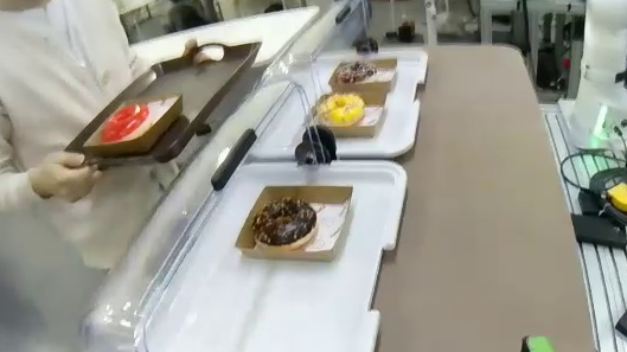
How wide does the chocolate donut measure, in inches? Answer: 3.5 inches
